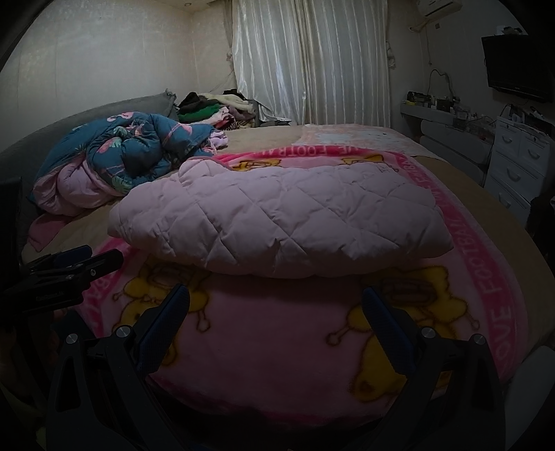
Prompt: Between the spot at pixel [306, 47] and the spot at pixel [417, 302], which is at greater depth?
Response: The spot at pixel [306, 47]

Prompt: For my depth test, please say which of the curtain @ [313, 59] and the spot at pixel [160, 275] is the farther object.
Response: The curtain @ [313, 59]

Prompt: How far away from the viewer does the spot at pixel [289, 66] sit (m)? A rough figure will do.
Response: Approximately 2.2 m

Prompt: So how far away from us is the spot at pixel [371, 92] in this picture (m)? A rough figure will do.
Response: Approximately 2.2 m

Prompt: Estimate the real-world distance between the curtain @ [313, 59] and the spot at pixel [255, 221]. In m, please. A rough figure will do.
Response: Approximately 2.9 m

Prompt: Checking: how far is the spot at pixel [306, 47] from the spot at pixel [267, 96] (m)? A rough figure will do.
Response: Approximately 0.9 m

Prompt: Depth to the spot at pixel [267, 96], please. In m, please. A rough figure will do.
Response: Approximately 2.6 m

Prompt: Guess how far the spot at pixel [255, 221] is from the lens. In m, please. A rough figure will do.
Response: Approximately 0.3 m

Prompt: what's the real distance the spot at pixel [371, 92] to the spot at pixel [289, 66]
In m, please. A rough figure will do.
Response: Approximately 1.2 m

